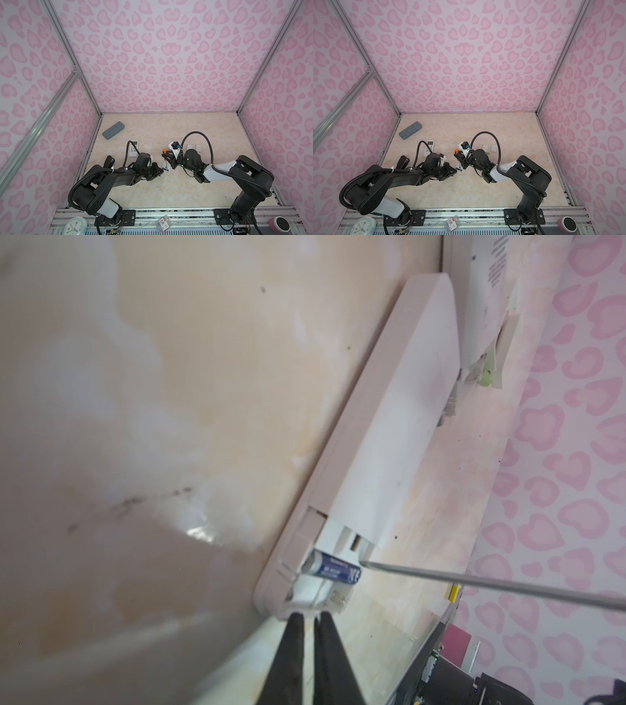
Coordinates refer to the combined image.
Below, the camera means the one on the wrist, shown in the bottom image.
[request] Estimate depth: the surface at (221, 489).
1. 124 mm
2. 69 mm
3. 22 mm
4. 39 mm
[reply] 2
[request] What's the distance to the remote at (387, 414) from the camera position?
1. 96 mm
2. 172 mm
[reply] 1
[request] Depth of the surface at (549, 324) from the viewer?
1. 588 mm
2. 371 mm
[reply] 1
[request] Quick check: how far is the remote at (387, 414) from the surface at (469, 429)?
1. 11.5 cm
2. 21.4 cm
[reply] 2
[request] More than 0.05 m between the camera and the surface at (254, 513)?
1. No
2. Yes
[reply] 2
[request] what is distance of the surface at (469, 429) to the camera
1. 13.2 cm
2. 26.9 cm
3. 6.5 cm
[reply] 2
